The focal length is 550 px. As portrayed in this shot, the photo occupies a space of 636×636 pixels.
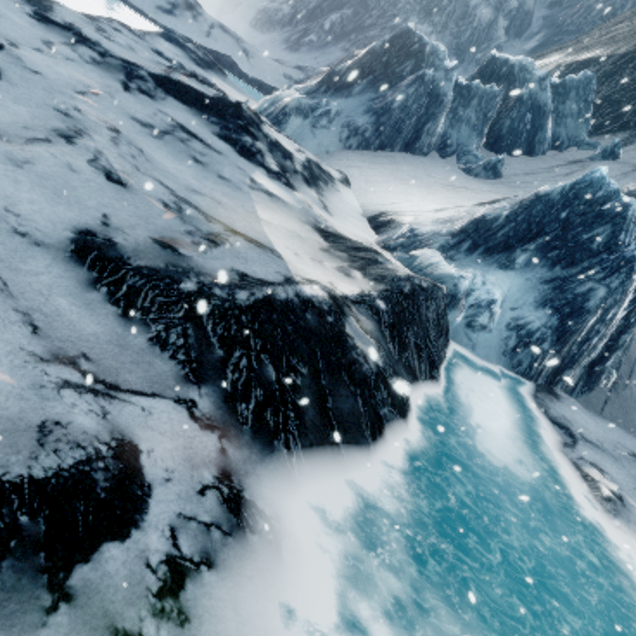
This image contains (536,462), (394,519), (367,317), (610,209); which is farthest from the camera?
(610,209)

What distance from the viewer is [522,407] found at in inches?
615

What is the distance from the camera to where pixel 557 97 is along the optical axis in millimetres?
35581

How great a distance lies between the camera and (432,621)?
21.9 ft

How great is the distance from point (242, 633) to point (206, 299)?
13.3 feet

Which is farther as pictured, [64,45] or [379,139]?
[379,139]

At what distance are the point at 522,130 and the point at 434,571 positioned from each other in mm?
30978

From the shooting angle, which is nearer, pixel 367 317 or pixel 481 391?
pixel 367 317

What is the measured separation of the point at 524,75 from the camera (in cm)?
3474

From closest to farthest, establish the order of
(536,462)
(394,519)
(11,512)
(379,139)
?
(11,512)
(394,519)
(536,462)
(379,139)

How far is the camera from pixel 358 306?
11312mm

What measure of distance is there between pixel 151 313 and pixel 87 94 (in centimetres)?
879

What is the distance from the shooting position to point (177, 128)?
48.8 ft

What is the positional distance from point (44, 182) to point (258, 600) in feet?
21.5

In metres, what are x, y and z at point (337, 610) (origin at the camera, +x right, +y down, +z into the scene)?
(0.15, 2.94, 5.66)

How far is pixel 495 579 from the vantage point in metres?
8.30

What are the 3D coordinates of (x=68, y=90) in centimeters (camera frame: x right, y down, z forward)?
(-588, -533, 1216)

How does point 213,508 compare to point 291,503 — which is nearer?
point 213,508

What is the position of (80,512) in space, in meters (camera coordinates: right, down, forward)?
(-1.88, 1.53, 4.09)

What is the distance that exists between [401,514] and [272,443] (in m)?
2.39

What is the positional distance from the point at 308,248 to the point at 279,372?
245 inches

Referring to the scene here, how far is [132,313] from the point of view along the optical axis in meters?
6.81

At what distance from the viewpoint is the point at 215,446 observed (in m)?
5.92
